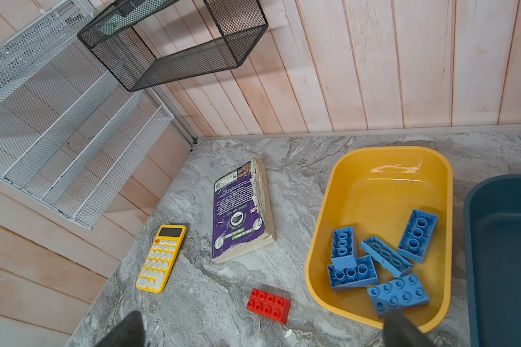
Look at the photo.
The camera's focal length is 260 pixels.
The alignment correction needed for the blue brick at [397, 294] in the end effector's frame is 17cm to the right and 19cm down.
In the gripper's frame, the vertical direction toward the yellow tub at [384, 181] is down.
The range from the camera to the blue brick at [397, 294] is 33cm.
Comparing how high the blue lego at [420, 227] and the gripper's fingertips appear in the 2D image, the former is higher.
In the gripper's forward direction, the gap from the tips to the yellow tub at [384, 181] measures 33cm.
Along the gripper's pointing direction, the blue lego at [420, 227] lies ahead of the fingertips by 23cm.
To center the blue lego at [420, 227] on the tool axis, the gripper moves 22cm to the right and 14cm down.
